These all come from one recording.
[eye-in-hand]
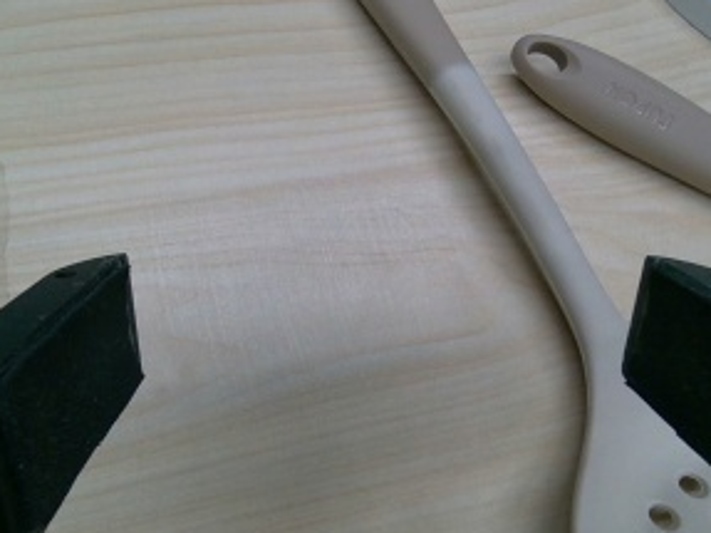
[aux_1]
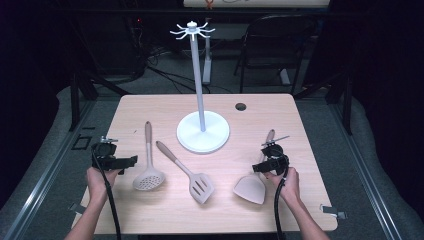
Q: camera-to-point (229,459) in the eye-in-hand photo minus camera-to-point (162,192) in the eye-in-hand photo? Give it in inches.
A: approx. -1.1 inches
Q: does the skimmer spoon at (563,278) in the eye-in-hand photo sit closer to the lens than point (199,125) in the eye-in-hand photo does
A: yes
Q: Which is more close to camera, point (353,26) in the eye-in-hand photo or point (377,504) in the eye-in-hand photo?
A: point (377,504) in the eye-in-hand photo
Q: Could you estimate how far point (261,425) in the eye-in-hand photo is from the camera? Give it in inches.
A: approx. 5.7 inches
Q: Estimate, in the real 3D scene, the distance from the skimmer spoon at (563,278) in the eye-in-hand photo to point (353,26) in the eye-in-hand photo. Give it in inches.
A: approx. 4.7 inches
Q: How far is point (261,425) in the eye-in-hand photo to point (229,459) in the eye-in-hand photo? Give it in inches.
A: approx. 0.5 inches
